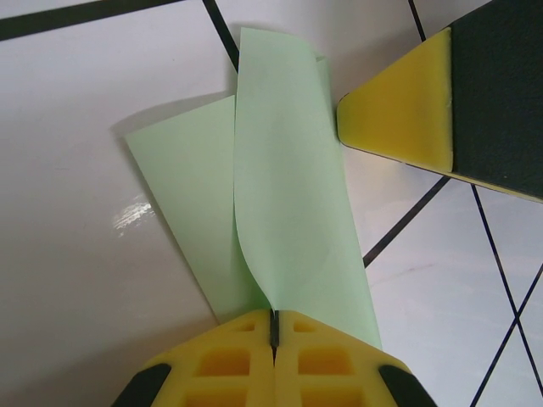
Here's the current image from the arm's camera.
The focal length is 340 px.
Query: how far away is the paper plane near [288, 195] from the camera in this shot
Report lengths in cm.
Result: About 10.2 cm.
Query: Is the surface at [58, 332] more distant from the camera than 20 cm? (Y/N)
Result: N.
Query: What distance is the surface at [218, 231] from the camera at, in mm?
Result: The surface at [218, 231] sits about 91 mm away.
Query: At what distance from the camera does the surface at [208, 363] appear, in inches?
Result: 2.8 in from the camera.
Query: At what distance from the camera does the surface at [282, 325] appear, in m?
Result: Maybe 0.081 m.
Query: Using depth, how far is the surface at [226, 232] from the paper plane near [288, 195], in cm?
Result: I get 2.3 cm.
